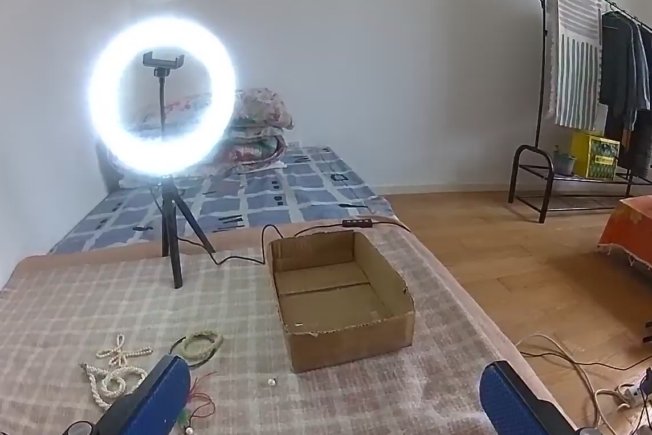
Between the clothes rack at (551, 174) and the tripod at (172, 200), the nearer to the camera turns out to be the tripod.
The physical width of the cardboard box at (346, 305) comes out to 7.6 inches.
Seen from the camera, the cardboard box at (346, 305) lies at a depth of 21.1 inches.
